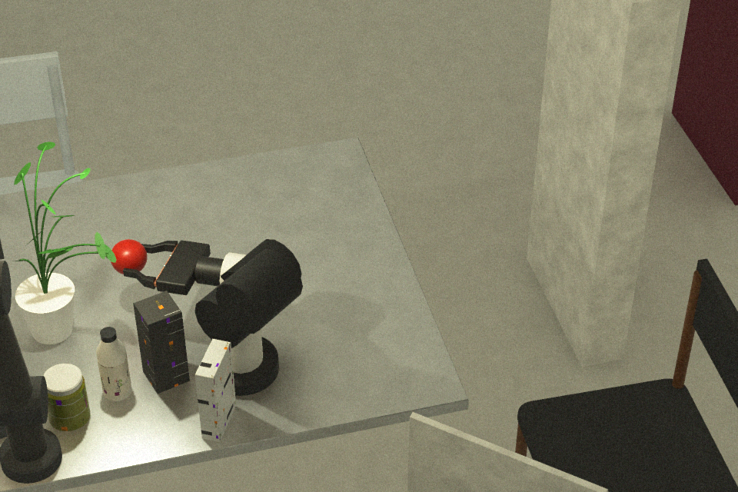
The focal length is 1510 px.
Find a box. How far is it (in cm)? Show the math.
Pixel: (215, 390)
Endpoints: (211, 341), (219, 440)
Size in the image = sqrt((219 - 211)**2 + (440 - 341)**2) = 99 px
Physical size ~ 19.5 cm
Depth = focal length * physical size / size in the image = 1510 * 19.5 / 99 = 297.4 cm
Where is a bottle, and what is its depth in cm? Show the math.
Pixel: (113, 366)
Endpoints: (98, 366), (127, 361)
Size in the image = sqrt((127 - 98)**2 + (366 - 361)**2) = 29 px
Physical size ~ 5.4 cm
Depth = focal length * physical size / size in the image = 1510 * 5.4 / 29 = 281.2 cm
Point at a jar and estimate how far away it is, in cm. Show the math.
Pixel: (67, 397)
Endpoints: (60, 364), (72, 429)
Size in the image = sqrt((72 - 60)**2 + (429 - 364)**2) = 66 px
Physical size ~ 12.6 cm
Depth = focal length * physical size / size in the image = 1510 * 12.6 / 66 = 288.3 cm
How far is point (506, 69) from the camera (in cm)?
535.9
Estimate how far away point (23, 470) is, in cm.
273.1
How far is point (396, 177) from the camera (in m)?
4.909
